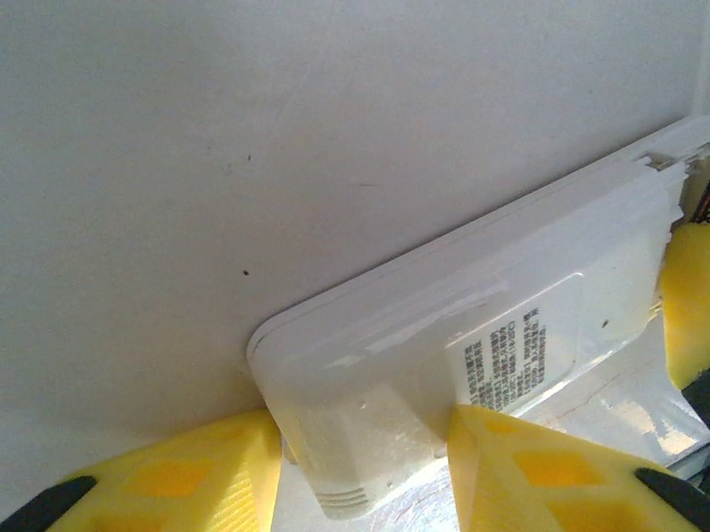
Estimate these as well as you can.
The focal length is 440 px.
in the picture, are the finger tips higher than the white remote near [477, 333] No
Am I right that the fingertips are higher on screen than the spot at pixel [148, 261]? No
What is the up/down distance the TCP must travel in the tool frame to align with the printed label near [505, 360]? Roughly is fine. Up 14 millimeters
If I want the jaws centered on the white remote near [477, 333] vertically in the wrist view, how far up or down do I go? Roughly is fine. Up 24 millimeters
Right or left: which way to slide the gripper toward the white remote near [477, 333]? Right
